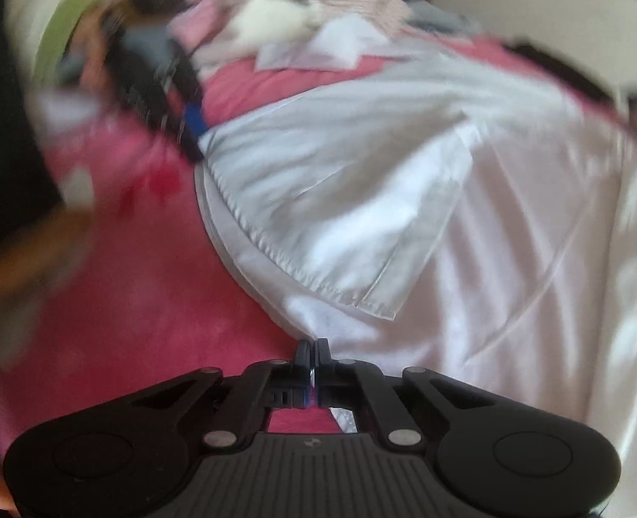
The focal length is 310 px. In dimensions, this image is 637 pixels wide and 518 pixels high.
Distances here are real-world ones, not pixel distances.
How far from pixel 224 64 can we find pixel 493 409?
1.713 feet

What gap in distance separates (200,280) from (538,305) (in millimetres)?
233

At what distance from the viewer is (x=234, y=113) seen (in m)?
0.317

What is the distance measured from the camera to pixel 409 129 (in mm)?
290

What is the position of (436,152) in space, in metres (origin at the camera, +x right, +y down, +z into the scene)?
(0.103, -0.093, 0.248)

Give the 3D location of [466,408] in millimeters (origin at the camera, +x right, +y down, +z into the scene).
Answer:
(37, 37, 66)

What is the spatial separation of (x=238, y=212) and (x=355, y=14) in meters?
0.327

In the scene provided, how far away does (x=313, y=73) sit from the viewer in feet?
1.198

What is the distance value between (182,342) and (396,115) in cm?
29.5

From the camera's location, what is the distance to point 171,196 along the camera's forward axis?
0.833 ft

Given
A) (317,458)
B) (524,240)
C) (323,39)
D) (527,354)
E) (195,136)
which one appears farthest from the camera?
(323,39)

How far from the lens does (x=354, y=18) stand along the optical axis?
1.068 ft

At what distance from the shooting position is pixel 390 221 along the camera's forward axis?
21.4 cm

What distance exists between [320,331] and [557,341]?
0.160 meters

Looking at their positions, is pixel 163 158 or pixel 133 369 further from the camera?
pixel 163 158

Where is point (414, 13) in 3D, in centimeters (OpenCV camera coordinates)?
(24.4, -62.3, 58.8)

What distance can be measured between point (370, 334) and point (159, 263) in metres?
0.158

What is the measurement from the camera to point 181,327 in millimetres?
182

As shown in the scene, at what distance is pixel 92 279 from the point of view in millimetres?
207

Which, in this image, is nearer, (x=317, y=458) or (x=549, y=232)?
(x=317, y=458)

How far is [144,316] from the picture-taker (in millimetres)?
187

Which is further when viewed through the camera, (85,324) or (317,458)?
(85,324)

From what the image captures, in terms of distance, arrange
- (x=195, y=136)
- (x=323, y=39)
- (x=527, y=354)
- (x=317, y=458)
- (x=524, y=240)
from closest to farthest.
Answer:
(x=317, y=458)
(x=527, y=354)
(x=524, y=240)
(x=195, y=136)
(x=323, y=39)
